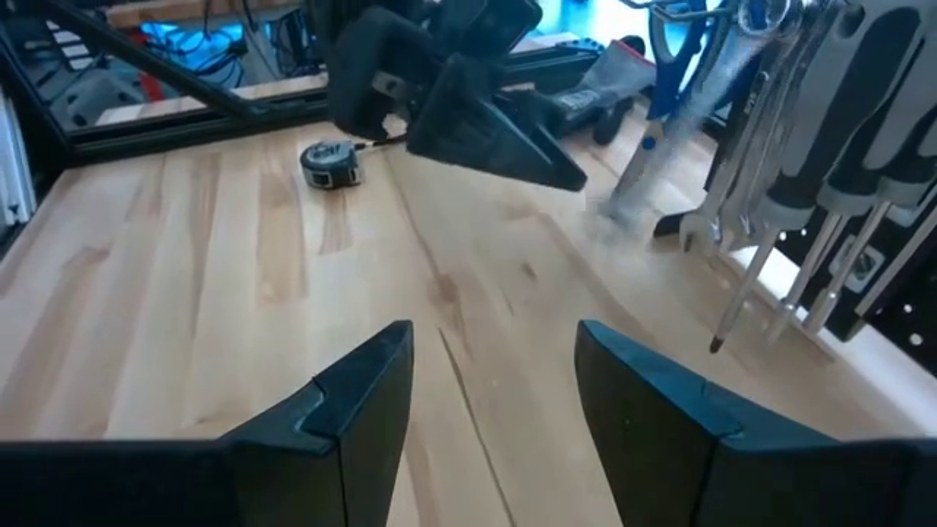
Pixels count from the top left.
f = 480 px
jaw tips to the round tape measure forward along the approach axis = 39 centimeters
the peg board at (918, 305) side-to-side offset from the gripper axis = Right 24 centimeters
required lateral move for the round tape measure = Left
